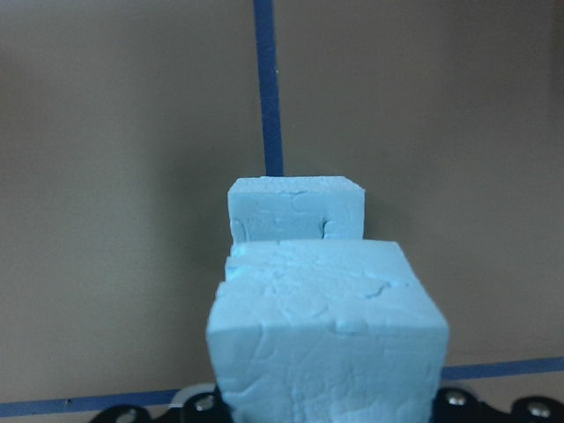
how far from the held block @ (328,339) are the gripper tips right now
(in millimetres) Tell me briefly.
61 mm.

